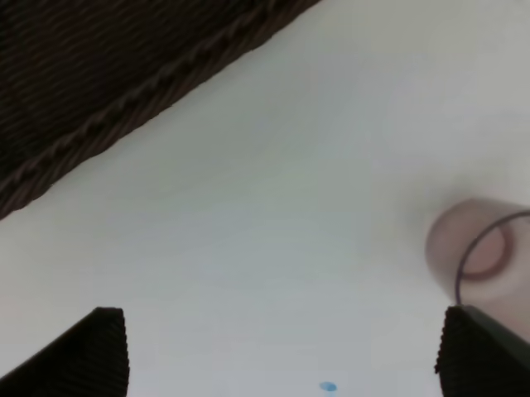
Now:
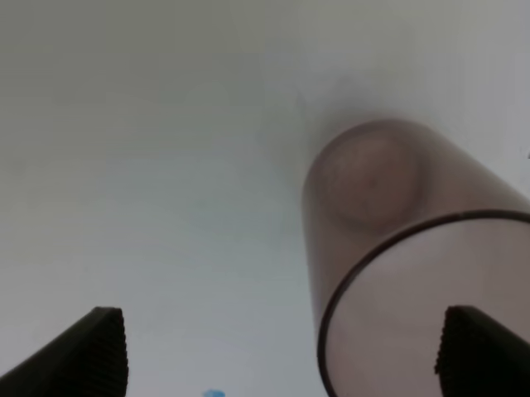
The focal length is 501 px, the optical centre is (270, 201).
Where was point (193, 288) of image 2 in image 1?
[327, 295]
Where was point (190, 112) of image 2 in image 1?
[351, 179]
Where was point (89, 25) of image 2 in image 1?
[308, 124]
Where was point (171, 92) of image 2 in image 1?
[343, 166]
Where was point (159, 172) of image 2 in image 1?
[324, 212]
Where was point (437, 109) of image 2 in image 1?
[501, 200]
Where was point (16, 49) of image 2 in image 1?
[266, 131]
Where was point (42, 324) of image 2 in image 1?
[222, 304]
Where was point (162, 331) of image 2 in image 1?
[299, 324]
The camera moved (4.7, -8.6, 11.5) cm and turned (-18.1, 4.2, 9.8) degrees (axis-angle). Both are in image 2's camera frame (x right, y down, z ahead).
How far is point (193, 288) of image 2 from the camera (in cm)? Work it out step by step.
In image 1: (327, 295)
Lens distortion: small
Corrected for the turn = (327, 295) rotated by (18.1, -4.2, -9.8) degrees = (291, 128)
Parallax in y = 128 - 288 = -160 px
Pixels from centre = 128 - 201 = -73 px
Depth = (focal length · move down - pixels from centre · move ahead) / parallax = (501 · (-8.6) - (-73) · 11.5) / (-160) = (-4308.6 - (-839.5)) / (-160) = -3469.1 / (-160) = 21.7 cm
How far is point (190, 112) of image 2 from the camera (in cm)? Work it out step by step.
In image 1: (351, 179)
Lens distortion: small
Corrected for the turn = (351, 179) rotated by (18.1, -4.2, -9.8) degrees = (299, 3)
Parallax in x = 299 - 190 = 109 px
Pixels from centre = 299 - 270 = 29 px
Depth = (focal length · move right - pixels from centre · move ahead) / parallax = (501 · 4.7 - 29 · 11.5) / 109 = (2354.7 - 333.5) / 109 = 2021.2 / 109 = 18.5 cm
